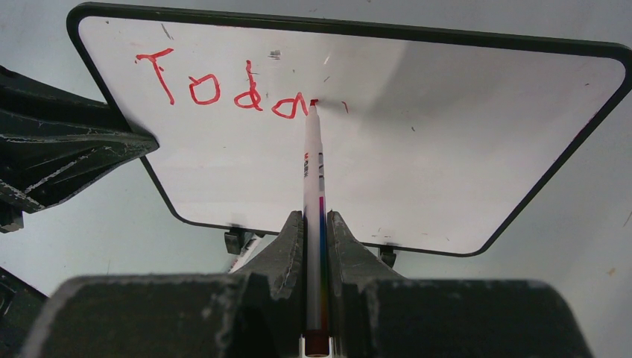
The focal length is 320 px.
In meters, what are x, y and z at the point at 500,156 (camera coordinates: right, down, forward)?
(0.111, -0.015, 0.195)

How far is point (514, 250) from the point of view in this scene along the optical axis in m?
0.32

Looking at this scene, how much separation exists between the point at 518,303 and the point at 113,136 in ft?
0.78

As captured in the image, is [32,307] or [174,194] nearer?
[174,194]

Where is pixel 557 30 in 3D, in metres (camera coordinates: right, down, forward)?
(0.239, -0.149, 0.316)

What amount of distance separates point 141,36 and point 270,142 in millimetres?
94

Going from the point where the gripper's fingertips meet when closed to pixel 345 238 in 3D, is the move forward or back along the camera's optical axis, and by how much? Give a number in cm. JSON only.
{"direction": "back", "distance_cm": 4.4}

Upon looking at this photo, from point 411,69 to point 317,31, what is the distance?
1.98 inches

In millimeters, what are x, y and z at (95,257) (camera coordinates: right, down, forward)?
(-247, 86, 351)

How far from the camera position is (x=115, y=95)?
8.02 inches

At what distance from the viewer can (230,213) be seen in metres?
0.29

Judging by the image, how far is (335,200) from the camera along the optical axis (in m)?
0.26

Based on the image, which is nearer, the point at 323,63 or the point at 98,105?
the point at 323,63

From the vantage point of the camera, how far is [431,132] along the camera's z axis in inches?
7.49

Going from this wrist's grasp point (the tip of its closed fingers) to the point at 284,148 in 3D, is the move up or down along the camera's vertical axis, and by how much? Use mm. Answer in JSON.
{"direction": "up", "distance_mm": 39}

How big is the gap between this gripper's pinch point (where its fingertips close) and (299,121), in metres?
0.07

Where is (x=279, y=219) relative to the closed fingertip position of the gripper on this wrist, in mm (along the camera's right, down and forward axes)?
(-35, 19, 142)

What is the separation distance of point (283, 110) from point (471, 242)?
0.638ft

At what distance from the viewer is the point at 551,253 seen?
31.6 centimetres

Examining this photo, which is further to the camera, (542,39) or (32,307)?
(32,307)

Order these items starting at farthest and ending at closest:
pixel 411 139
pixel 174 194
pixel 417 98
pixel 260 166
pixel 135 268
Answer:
pixel 135 268 → pixel 174 194 → pixel 260 166 → pixel 411 139 → pixel 417 98

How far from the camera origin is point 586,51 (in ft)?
0.47

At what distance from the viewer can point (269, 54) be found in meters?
0.17

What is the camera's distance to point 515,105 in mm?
168

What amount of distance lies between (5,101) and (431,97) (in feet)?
0.77

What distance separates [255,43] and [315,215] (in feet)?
0.32

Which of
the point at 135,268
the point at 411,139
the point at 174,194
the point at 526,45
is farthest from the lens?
the point at 135,268
